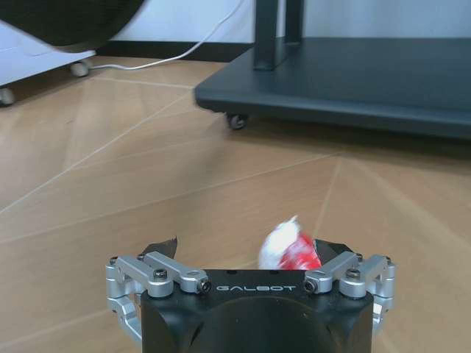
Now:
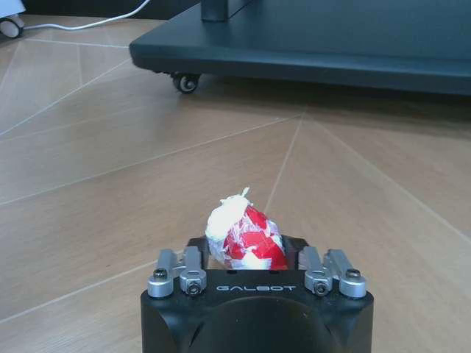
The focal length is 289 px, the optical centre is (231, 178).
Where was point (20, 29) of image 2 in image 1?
[87, 69]
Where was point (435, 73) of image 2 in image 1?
[466, 121]
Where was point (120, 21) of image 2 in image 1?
[172, 62]
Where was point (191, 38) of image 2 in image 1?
[244, 84]
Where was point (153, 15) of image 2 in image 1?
[200, 57]
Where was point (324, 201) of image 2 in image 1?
[364, 230]
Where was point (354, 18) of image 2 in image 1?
[389, 68]
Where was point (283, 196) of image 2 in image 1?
[327, 224]
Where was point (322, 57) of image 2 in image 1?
[362, 104]
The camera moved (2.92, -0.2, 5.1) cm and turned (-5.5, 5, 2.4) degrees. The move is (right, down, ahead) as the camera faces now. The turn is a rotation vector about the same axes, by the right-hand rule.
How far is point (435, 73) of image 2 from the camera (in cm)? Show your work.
Match in image 1: (466, 121)
Lens distortion: small
With the camera's turn undone = (466, 121) rotated by (5.5, -5, -2.4) degrees = (429, 87)
Disparity in y = 87 - 73 = 14 px
Pixels from centre = 87 - 178 = -91 px
Depth = (focal length * move down - pixels from centre * move ahead) / disparity = (289 * (-0.2) - (-91) * 5.1) / 14 = (-57.8 - (-464.1)) / 14 = 406.3 / 14 = 29.0 cm
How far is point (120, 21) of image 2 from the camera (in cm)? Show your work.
Match in image 1: (172, 62)
Lens distortion: small
With the camera's turn undone = (172, 62) rotated by (5.5, -5, -2.4) degrees = (136, 29)
Disparity in x = 136 - 120 = 16 px
Pixels from centre = 136 - 231 = -95 px
Depth = (focal length * move right - pixels from centre * move ahead) / disparity = (289 * 2.92 - (-95) * 5.1) / 16 = (843.88 - (-484.5)) / 16 = 1328.38 / 16 = 83.0 cm
